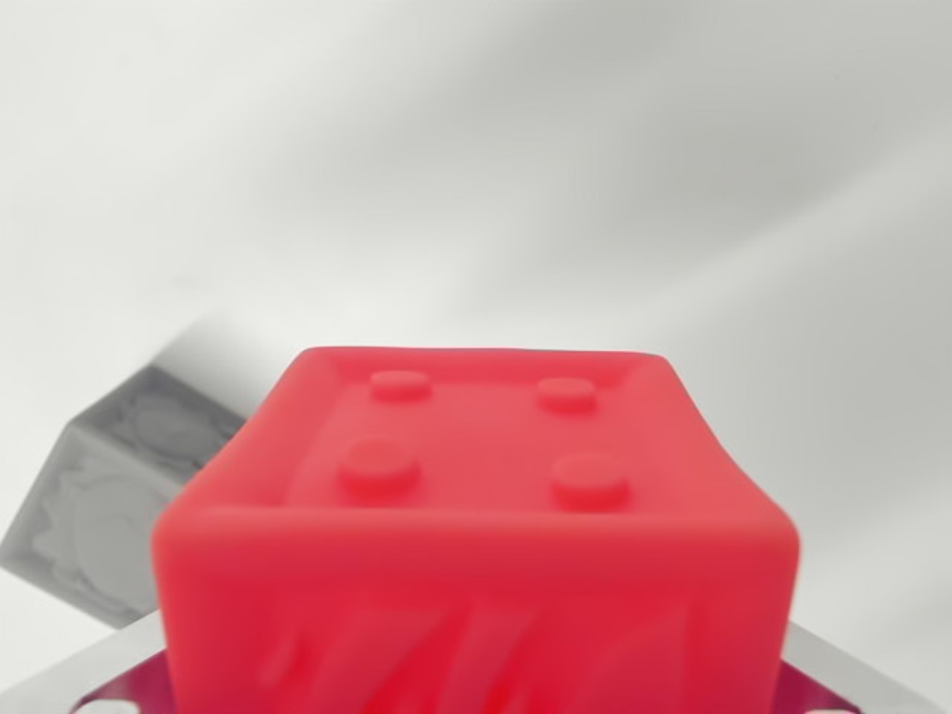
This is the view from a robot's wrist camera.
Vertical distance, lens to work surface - 25 cm
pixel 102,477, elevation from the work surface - 5 cm
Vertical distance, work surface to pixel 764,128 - 0 cm
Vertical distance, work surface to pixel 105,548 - 5 cm
